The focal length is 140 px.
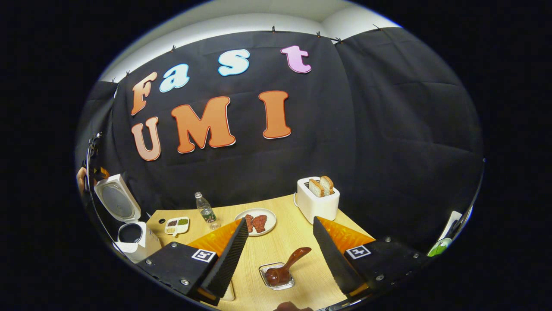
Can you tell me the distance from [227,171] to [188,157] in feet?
0.872

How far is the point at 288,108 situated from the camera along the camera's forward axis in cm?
74.5

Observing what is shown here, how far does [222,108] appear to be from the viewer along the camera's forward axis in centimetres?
67.9

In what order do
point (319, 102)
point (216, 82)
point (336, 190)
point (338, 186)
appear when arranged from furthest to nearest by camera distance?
point (338, 186) → point (319, 102) → point (216, 82) → point (336, 190)

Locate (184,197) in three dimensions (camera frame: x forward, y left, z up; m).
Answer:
(0.779, 0.642, -0.308)

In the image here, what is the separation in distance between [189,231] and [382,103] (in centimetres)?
132.7

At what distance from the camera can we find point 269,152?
798 millimetres

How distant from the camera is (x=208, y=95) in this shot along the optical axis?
638 millimetres

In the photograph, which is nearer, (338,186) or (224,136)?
(224,136)

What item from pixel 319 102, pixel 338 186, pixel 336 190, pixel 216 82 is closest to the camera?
pixel 336 190

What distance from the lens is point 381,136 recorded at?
62.9cm

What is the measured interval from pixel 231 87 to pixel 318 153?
0.696 metres

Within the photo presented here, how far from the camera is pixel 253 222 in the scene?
563 millimetres

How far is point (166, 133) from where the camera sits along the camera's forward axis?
639 mm

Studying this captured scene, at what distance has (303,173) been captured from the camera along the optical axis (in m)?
0.879

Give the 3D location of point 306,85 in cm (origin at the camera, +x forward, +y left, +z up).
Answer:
(72.4, -18.1, 50.3)

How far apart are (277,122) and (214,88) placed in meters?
0.436

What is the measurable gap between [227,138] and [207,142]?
0.124m

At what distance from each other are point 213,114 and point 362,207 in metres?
1.189

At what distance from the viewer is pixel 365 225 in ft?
2.479

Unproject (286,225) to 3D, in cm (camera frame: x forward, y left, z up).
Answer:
(54.1, -4.3, -32.9)

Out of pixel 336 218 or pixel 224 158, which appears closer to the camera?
pixel 336 218

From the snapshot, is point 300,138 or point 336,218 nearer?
point 336,218
